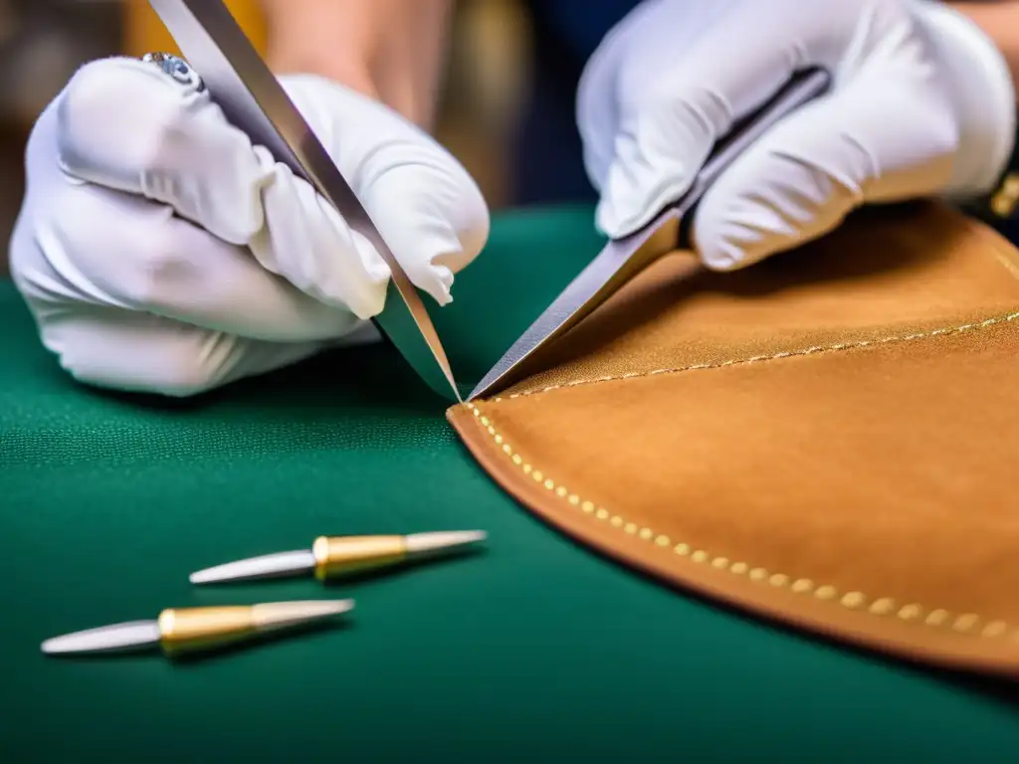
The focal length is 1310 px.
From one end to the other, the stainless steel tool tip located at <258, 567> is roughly 1 inch.
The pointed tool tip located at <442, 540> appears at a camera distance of 10 inches.
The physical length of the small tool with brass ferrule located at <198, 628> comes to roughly 2 inches.
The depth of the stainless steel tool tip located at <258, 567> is 10 inches.
